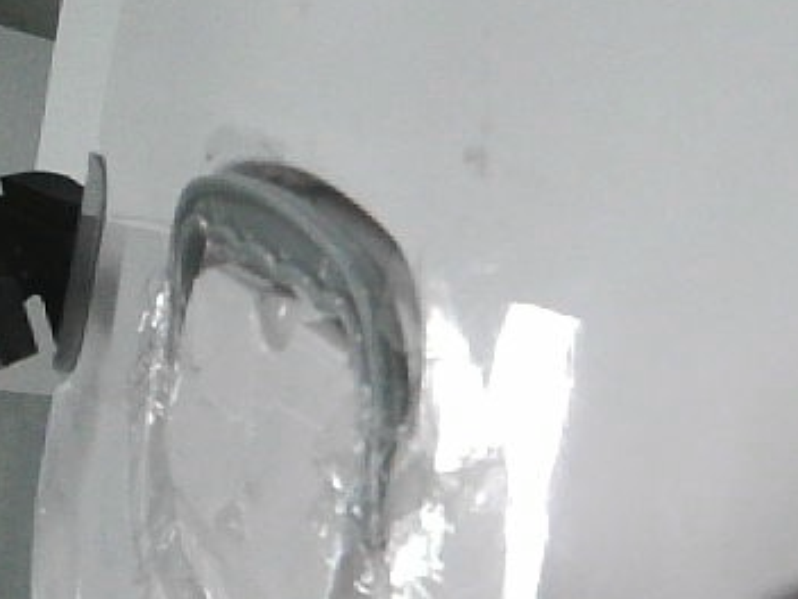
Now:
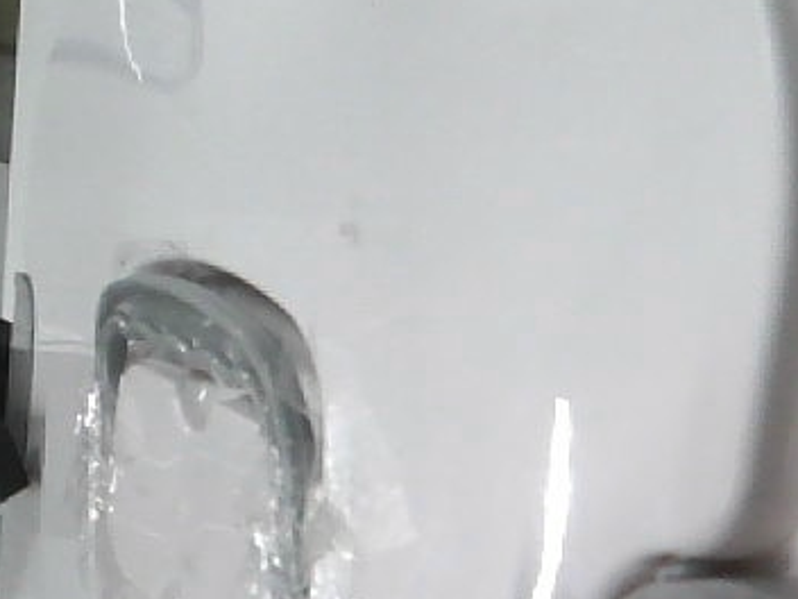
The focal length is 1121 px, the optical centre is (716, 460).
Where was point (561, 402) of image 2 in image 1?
[718, 390]
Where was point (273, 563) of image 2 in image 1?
[351, 510]
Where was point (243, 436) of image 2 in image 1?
[329, 366]
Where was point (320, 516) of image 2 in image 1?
[412, 468]
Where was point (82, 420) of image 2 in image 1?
[148, 319]
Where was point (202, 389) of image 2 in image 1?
[284, 305]
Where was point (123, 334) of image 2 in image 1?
[202, 235]
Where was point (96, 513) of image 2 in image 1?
[153, 418]
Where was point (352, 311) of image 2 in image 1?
[470, 249]
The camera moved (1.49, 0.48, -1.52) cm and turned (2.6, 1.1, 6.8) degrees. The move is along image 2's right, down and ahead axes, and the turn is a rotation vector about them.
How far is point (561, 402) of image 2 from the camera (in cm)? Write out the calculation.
In image 1: (718, 390)
Lens distortion: small
With the camera's turn undone = (718, 390) rotated by (-2.6, -1.1, -6.8) degrees = (691, 442)
Parallax in x = 691 - 561 = 130 px
Pixels from centre = 691 - 716 = -25 px
Depth = (focal length * move right - pixels from centre * move ahead) / parallax = (1121 * 1.49 - (-25) * (-1.52)) / 130 = (1670.29 - 38) / 130 = 1632.29 / 130 = 12.6 cm
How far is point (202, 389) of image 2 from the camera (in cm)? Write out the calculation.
In image 1: (284, 305)
Lens distortion: small
With the camera's turn undone = (284, 305) rotated by (-2.6, -1.1, -6.8) degrees = (249, 409)
Parallax in x = 249 - 202 = 47 px
Pixels from centre = 249 - 716 = -467 px
Depth = (focal length * move right - pixels from centre * move ahead) / parallax = (1121 * 1.49 - (-467) * (-1.52)) / 47 = (1670.29 - 709.84) / 47 = 960.45 / 47 = 20.4 cm
